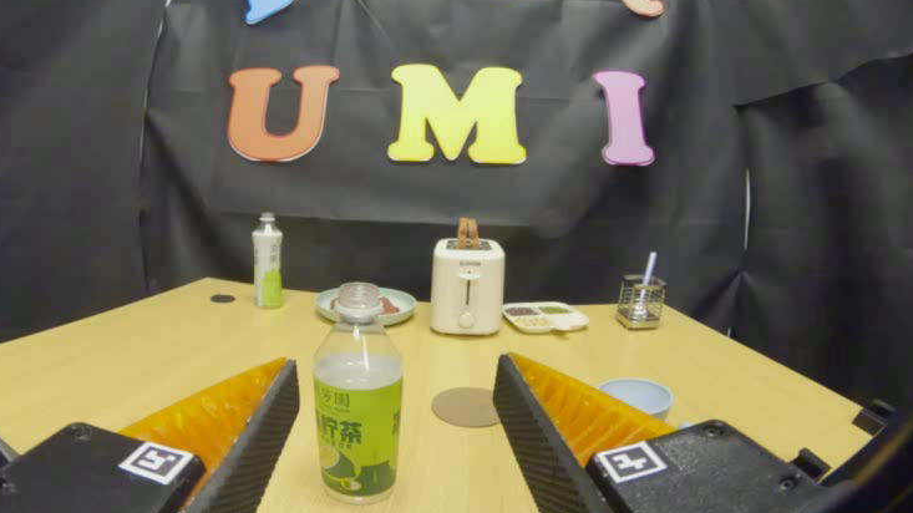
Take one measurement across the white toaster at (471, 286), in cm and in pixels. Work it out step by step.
Real size ≈ 12.1 cm
Edge pixels: (431, 285), (502, 287)
Size in the image = √((502 - 431)² + (287 - 285)²) = 71 px
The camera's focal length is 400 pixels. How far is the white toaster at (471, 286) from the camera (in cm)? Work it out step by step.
Depth = focal length × real size / size in the image = 400 × 12.1 / 71 = 68.2 cm
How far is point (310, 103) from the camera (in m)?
0.987
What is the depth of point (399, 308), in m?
0.783
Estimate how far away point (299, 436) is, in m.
0.314
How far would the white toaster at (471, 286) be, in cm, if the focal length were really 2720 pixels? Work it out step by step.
Depth = focal length × real size / size in the image = 2720 × 12.1 / 71 = 463.5 cm
